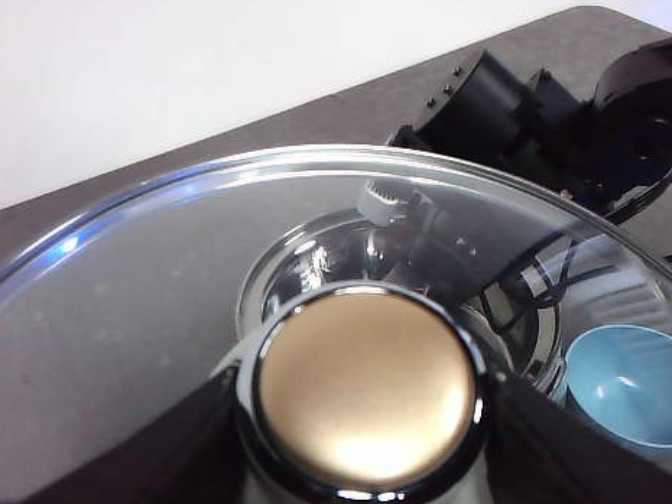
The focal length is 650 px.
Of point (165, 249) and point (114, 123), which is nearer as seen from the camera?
point (165, 249)

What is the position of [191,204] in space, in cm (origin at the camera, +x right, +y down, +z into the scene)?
(-4.3, -1.4, 19.5)

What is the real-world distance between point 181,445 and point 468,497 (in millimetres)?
50

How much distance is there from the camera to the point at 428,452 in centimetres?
9.8

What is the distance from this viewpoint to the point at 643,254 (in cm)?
19.2

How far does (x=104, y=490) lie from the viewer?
0.274 ft

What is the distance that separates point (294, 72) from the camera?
0.961 meters

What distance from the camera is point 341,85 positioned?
3.339ft

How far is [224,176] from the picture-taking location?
198mm

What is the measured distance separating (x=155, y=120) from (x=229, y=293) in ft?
2.462

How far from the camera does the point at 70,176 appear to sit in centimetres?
87.6

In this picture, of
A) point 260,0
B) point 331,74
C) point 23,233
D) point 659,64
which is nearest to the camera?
point 659,64

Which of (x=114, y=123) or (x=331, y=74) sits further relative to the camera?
(x=331, y=74)

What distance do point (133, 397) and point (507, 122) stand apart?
0.887 ft

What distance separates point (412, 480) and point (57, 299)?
0.124 meters

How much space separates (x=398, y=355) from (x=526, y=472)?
0.026 meters

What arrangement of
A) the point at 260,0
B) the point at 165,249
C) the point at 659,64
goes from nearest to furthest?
the point at 165,249
the point at 659,64
the point at 260,0

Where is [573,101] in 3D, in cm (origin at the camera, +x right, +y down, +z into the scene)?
(13.9, -8.8, 37.9)

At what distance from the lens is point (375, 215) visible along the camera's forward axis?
20.9cm

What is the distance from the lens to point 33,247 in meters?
0.181

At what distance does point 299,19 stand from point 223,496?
88.8 centimetres

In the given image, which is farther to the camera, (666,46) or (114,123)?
(114,123)

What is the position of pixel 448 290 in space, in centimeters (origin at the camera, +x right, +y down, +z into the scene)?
(3.8, 1.3, 21.9)
